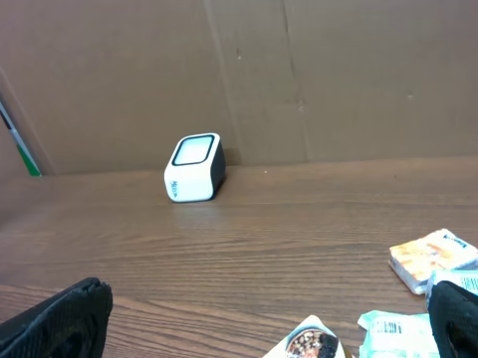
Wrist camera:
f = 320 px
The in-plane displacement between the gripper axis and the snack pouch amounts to 3 centimeters right and 15 centimeters down.
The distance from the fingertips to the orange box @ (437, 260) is 28 centimeters.
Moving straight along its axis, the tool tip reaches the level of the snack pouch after 10 centimeters.
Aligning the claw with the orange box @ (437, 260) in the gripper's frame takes 16 centimeters right and 13 centimeters down.
